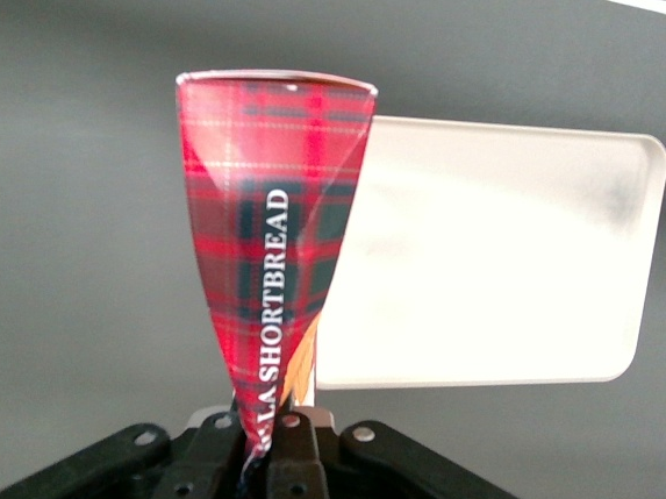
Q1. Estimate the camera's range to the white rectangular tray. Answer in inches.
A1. I'd estimate 17.8 inches.

